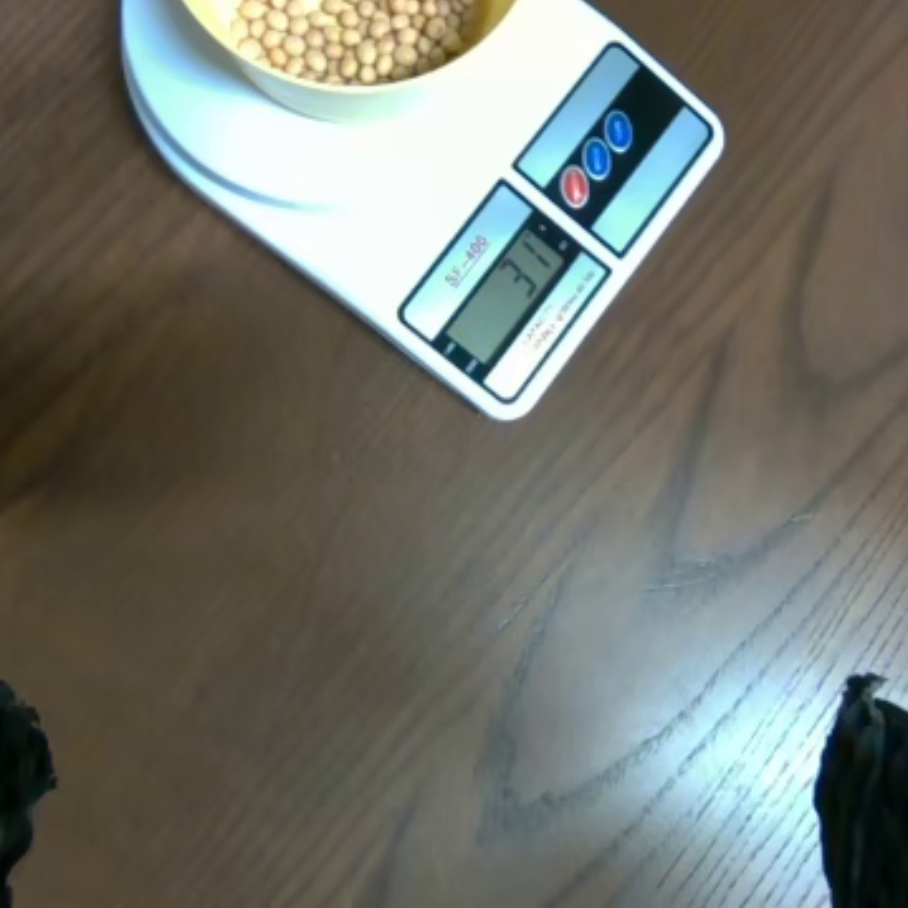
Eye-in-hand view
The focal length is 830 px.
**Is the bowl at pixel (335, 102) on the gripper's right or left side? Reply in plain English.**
Easy: left.

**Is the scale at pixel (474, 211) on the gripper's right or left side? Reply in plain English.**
Easy: right.

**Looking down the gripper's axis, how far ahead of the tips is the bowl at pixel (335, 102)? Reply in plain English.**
Something like 21.2 centimetres.

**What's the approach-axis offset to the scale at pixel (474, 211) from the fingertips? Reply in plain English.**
It's 24.6 centimetres.

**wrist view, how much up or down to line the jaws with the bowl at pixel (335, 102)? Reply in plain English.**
Should be 5.8 centimetres up.

